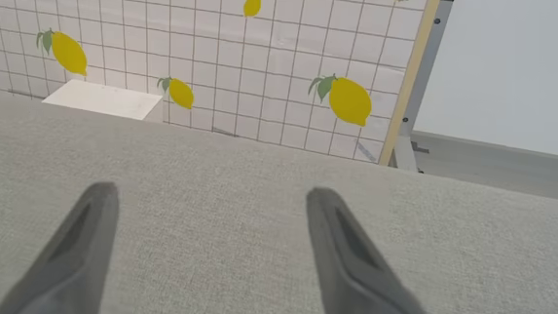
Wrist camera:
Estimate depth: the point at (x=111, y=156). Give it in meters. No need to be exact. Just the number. 0.39
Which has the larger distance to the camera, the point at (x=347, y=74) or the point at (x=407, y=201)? point at (x=347, y=74)
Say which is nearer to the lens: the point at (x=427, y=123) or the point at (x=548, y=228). point at (x=548, y=228)
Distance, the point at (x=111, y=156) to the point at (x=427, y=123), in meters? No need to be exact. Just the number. 0.86
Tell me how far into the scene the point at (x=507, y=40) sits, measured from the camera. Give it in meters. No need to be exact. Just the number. 1.01
